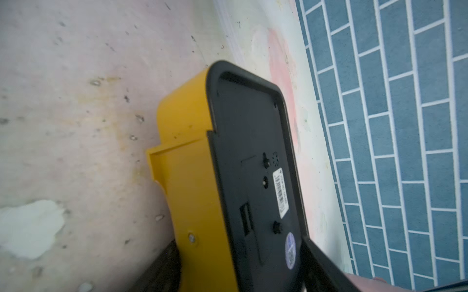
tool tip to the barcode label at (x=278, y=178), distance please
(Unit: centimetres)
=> 5.0 cm
